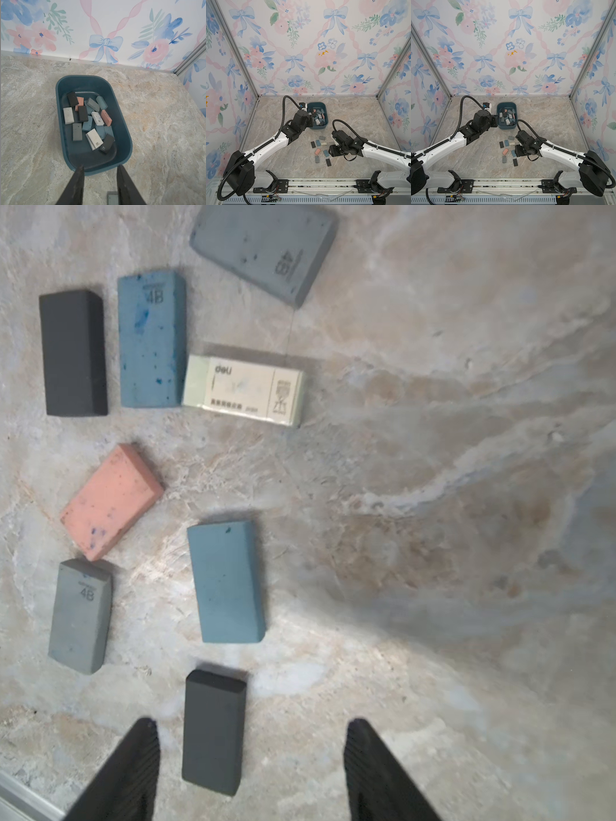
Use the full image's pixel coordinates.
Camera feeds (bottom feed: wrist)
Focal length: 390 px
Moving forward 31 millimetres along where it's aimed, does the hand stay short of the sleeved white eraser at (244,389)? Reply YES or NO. YES
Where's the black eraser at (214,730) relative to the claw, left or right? Left
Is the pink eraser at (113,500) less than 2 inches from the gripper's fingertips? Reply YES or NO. NO
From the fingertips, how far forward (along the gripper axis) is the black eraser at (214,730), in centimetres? 4.5 centimetres
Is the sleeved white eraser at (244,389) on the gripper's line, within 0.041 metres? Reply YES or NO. NO
